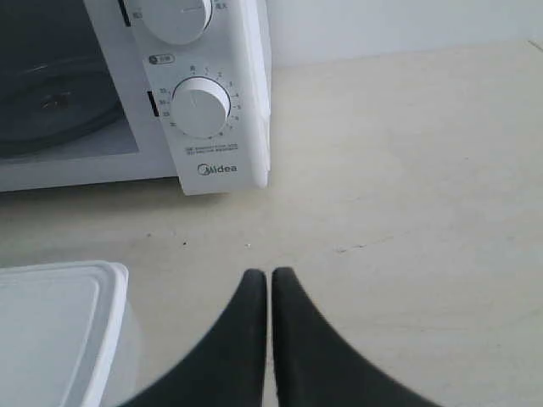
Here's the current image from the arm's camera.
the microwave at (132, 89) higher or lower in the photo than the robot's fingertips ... higher
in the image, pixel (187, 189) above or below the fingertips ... above
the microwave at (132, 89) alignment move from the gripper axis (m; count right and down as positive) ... -0.116, -0.026
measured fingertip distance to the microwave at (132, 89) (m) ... 0.291
